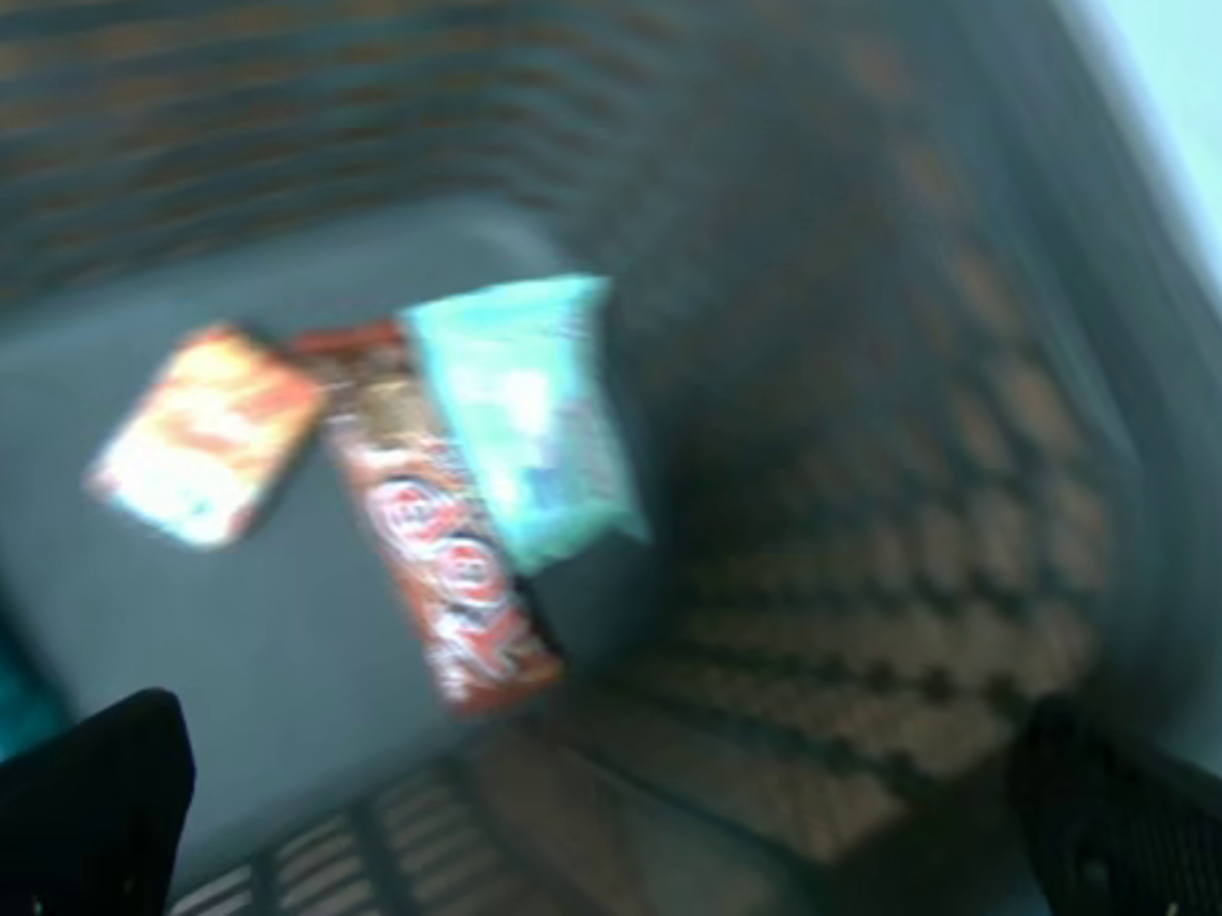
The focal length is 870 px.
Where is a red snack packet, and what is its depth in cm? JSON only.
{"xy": [493, 661], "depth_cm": 35.6}
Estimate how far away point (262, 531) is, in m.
0.353
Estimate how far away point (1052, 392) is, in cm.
21.2
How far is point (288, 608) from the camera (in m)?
0.350
